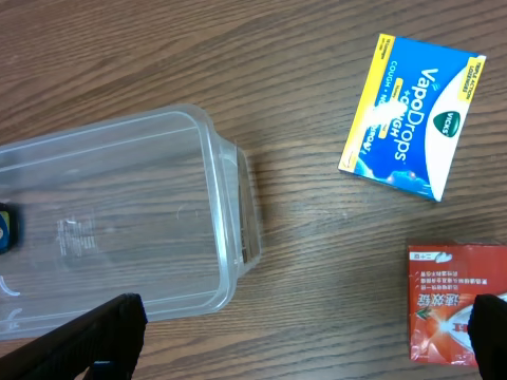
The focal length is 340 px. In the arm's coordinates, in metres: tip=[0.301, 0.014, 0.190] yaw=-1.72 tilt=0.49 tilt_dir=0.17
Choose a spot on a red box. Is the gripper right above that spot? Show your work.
Red box: pixel (458, 270)
Going straight down, the gripper lands at: (341, 236)
Gap right in the picture ≈ 0.087 m
Gap up in the picture ≈ -0.019 m
Picture right, in the arm's axes = (cos(yaw), sin(yaw)) = (cos(-1.72), sin(-1.72)) = (-0.149, -0.989)
Picture up, in the arm's axes = (-sin(yaw), cos(yaw)) = (0.989, -0.149)
Move = gap right × picture right + gap up × picture up = 0.087 × (-0.149, -0.989) + (-0.019) × (0.989, -0.149) = (-0.032, -0.083) m
Goal = tip + move = (0.301, 0.014) + (-0.032, -0.083) = (0.269, -0.069) m
Distance to move = √((-0.032)² + (-0.083)²) = 0.089 m
Lined up (within 0.02 m)? 0.089 ≥ 0.02, so no
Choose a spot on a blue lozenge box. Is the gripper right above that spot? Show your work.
Blue lozenge box: pixel (424, 77)
Going straight down, the gripper lands at: (341, 236)
Gap right in the picture ≈ 0.064 m
Gap up in the picture ≈ 0.124 m
Picture right, in the arm's axes = (cos(yaw), sin(yaw)) = (cos(-1.72), sin(-1.72)) = (-0.149, -0.989)
Picture up, in the arm's axes = (-sin(yaw), cos(yaw)) = (0.989, -0.149)
Move = gap right × picture right + gap up × picture up = 0.064 × (-0.149, -0.989) + 0.124 × (0.989, -0.149) = (0.113, -0.082) m
Goal = tip + move = (0.301, 0.014) + (0.113, -0.082) = (0.414, -0.068) m
Distance to move = √(0.113² + (-0.082)²) = 0.140 m
Lined up (within 0.02 m)? 0.140 ≥ 0.02, so no
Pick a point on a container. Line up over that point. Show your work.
Container: pixel (126, 188)
Going straight down, the gripper lands at: (341, 236)
Gap right in the picture ≈ -0.210 m
Gap up in the picture ≈ 0.041 m
Picture right, in the arm's axes = (cos(yaw), sin(yaw)) = (cos(-1.72), sin(-1.72)) = (-0.149, -0.989)
Picture up, in the arm's axes = (-sin(yaw), cos(yaw)) = (0.989, -0.149)
Move = gap right × picture right + gap up × picture up = -0.210 × (-0.149, -0.989) + 0.041 × (0.989, -0.149) = (0.072, 0.202) m
Goal = tip + move = (0.301, 0.014) + (0.072, 0.202) = (0.373, 0.216) m
Distance to move = √(0.072² + 0.202²) = 0.214 m
Lined up before moving (within 0.02 m)? 0.214 ≥ 0.02, so no
